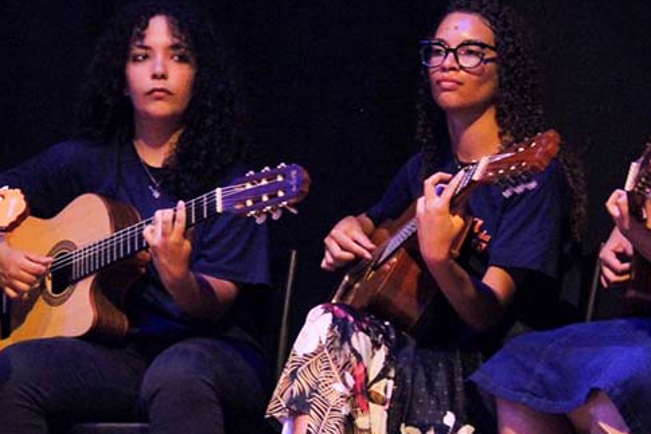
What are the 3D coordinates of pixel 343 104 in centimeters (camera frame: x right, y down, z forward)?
(5, -28, 947)

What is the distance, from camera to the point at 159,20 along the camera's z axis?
8969 millimetres

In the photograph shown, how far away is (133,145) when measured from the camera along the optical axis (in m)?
9.04

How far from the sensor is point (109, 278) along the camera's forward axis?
332 inches

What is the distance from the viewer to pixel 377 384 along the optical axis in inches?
307

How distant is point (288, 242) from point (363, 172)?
0.26 m

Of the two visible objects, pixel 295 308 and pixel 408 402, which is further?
pixel 295 308

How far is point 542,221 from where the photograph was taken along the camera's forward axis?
7.98 metres

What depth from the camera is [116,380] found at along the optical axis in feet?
26.6

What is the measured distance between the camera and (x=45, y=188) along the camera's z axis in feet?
29.1

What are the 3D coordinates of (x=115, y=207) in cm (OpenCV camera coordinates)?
(-47, -2, 848)

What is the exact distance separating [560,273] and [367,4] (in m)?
1.57

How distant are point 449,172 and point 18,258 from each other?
977mm

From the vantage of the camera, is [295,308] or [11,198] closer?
[11,198]

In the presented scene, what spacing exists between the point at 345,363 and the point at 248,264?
0.76m

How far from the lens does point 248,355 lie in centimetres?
838

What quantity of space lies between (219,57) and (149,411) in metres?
1.37

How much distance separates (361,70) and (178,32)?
0.68 m

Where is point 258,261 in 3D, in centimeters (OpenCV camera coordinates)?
(-15, 10, 848)

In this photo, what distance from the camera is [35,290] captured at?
28.1 feet
